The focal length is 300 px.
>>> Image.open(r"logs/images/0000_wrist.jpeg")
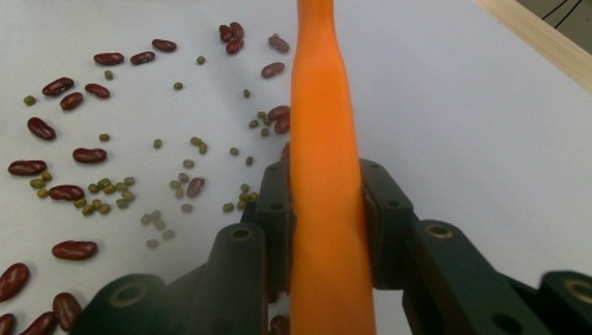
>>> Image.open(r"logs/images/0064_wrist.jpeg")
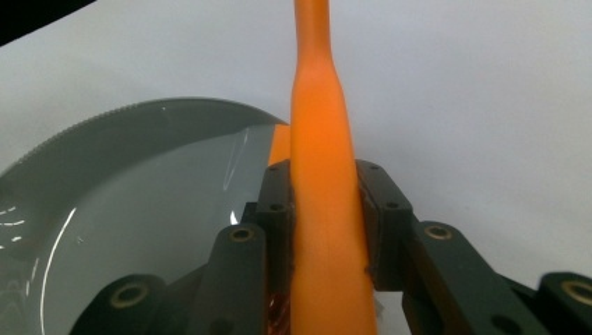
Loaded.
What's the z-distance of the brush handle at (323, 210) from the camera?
Looks like 0.09 m.

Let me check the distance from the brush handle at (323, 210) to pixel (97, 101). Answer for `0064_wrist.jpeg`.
Straight line: 0.24 m.

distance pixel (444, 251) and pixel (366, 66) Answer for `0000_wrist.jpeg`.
Close to 0.18 m.

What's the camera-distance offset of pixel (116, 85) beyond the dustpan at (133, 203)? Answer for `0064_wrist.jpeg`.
My estimate is 0.08 m.

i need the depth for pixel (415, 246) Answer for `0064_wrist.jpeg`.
About 0.07 m.

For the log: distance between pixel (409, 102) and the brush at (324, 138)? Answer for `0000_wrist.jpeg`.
Straight line: 0.15 m.

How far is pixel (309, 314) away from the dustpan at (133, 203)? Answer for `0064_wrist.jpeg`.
~0.15 m

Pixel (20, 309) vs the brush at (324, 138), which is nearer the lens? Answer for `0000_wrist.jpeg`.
Closer: the brush at (324, 138)

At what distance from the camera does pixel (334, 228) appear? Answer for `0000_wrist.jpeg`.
Pixel (334, 228) sits about 0.08 m away.

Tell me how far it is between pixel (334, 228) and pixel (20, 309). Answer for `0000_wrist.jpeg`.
They're about 0.13 m apart.

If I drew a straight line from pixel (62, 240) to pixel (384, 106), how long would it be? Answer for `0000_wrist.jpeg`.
About 0.19 m.

